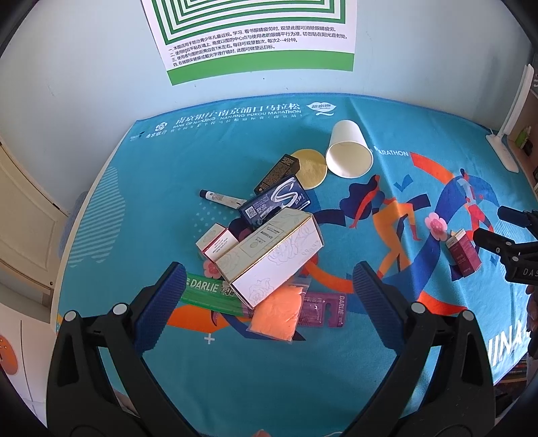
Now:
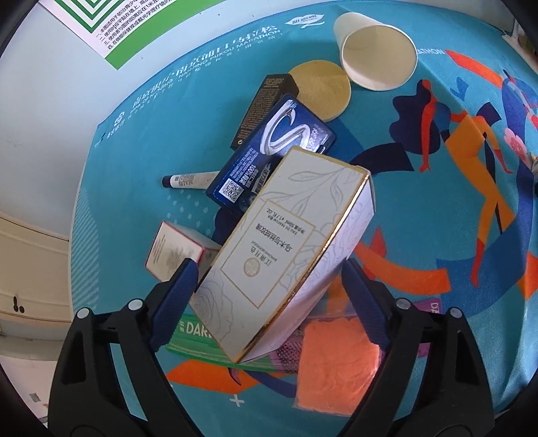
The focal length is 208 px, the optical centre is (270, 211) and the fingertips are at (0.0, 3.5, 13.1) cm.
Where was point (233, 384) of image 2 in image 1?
[211, 325]
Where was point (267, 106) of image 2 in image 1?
[280, 175]
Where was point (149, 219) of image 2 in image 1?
[181, 213]
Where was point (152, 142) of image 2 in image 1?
[192, 162]
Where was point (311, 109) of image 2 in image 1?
[300, 181]
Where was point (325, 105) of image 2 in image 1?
[309, 180]
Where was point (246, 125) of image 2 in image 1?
[266, 181]
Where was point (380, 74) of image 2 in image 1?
[347, 167]
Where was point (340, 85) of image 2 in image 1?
[321, 170]
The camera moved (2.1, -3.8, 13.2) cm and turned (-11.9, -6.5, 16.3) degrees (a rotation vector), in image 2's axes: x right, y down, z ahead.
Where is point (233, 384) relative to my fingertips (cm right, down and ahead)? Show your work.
Match in image 1: (211, 325)
Lens distortion: too large to triangulate
Depth by eye ≈ 12.6 cm
Right of the camera ≈ -3.1 cm
Down from the camera ≈ 14.4 cm
From the fingertips = (right, down, depth) - fingertips = (-3.1, 14.4, 12.6) - (0.0, 3.5, 13.1) = (-3.1, 10.9, -0.5) cm
Between the fingers? no
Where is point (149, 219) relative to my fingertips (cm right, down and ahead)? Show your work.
Match in image 1: (181, 213)
Lens distortion: too large to triangulate
Depth by eye ≈ 20.4 cm
Right of the camera ≈ -13.6 cm
Down from the camera ≈ 0.9 cm
From the fingertips = (right, down, depth) - fingertips = (-13.6, 0.9, 20.4) - (0.0, 3.5, 13.1) = (-13.6, -2.6, 7.3) cm
Between the fingers? no
